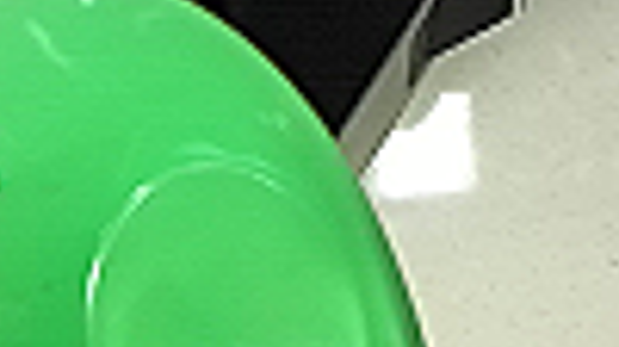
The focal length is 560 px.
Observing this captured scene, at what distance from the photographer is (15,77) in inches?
6.43

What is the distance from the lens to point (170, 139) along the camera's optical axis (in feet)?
0.56

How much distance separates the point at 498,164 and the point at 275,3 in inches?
16.27

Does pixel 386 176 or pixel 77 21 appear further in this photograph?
pixel 386 176

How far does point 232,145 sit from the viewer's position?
0.16 metres

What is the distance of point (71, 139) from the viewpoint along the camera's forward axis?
171mm

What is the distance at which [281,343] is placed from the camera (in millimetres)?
163

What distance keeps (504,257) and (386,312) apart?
2.160 ft

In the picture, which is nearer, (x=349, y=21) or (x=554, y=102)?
(x=349, y=21)

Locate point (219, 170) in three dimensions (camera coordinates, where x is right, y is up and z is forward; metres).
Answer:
(-0.027, 0.001, 0.170)

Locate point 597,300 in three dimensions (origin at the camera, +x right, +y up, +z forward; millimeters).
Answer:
(361, -160, 697)

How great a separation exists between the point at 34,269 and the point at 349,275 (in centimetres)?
10.9

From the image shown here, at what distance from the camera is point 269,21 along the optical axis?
39.7 centimetres

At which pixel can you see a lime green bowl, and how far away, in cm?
(114, 238), 18.4 cm

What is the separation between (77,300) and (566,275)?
2.163 ft

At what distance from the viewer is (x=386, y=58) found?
378 mm

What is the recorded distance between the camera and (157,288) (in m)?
0.18

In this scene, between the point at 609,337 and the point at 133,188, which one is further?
the point at 609,337
